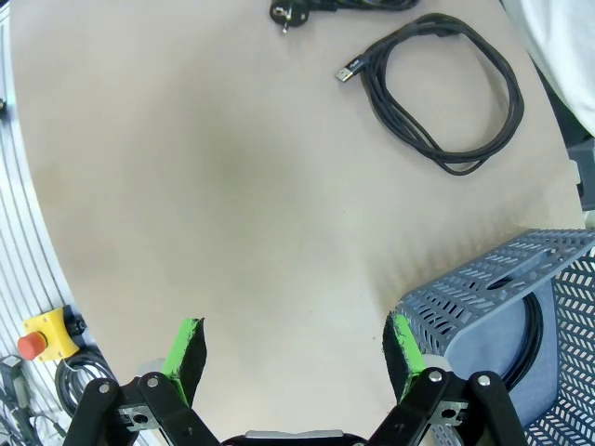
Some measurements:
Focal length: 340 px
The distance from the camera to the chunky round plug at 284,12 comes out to 26.6 cm.
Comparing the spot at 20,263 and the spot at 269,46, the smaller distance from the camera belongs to the spot at 269,46.
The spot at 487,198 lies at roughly 31.3 cm from the camera.
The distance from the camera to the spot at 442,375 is 9.1 cm.
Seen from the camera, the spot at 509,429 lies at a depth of 6.3 cm.
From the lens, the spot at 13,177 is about 40.1 cm away.
